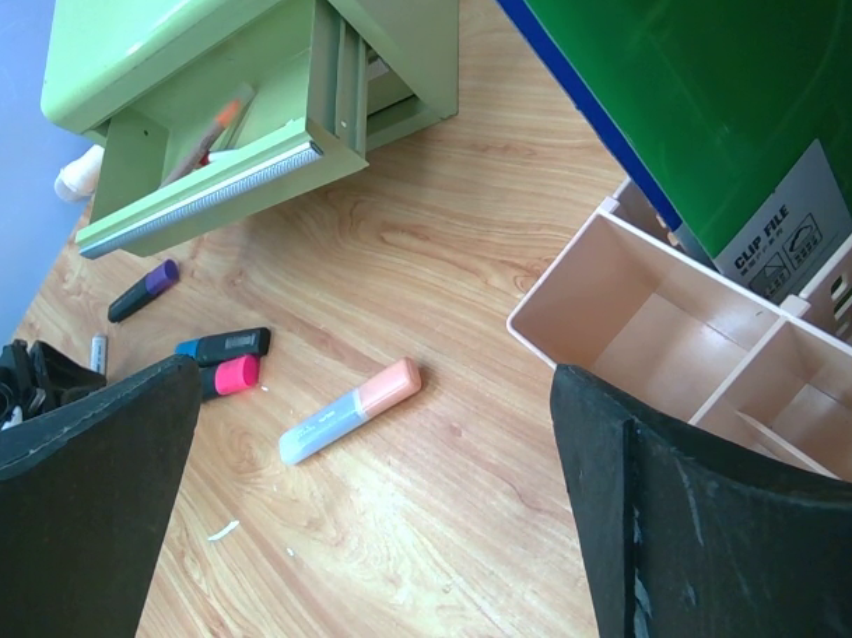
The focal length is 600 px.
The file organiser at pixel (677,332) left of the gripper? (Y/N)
N
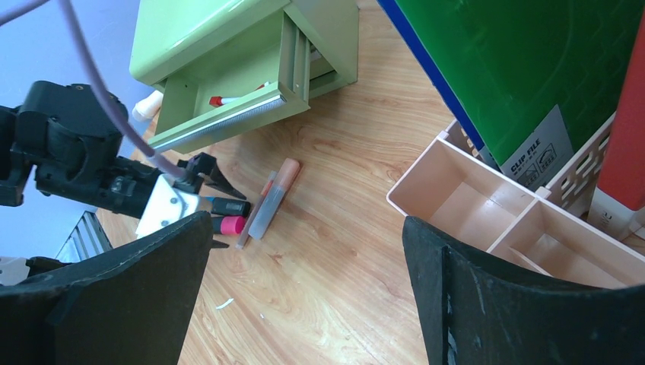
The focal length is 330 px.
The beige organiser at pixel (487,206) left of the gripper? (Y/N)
N
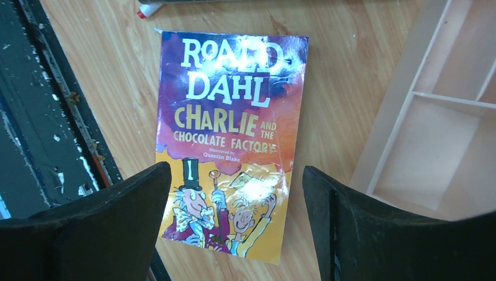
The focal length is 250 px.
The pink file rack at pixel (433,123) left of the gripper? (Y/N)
N
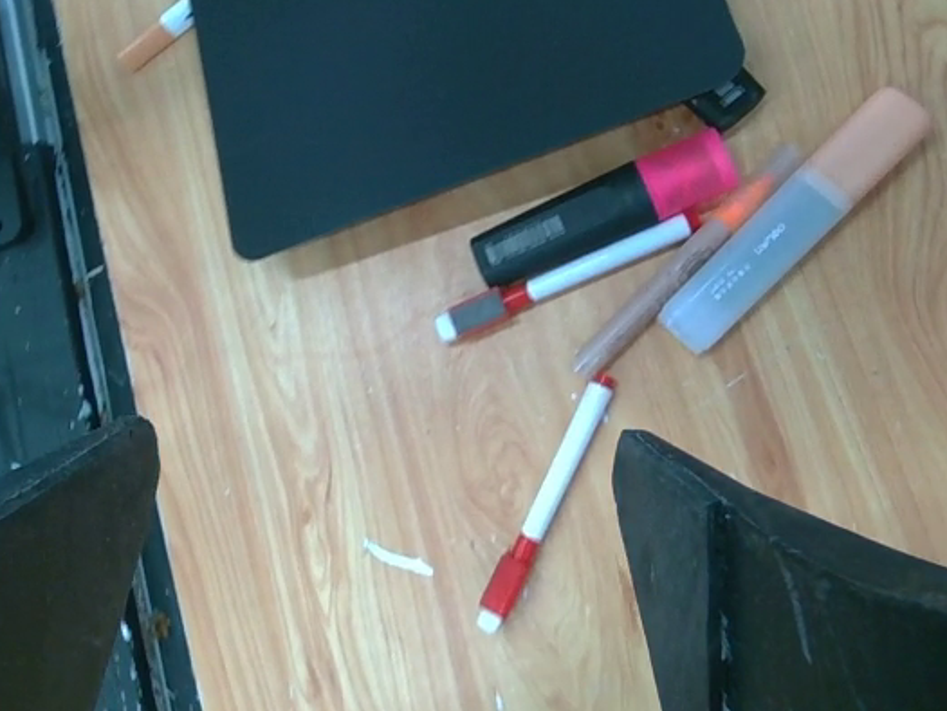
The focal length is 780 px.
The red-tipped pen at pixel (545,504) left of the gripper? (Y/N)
N
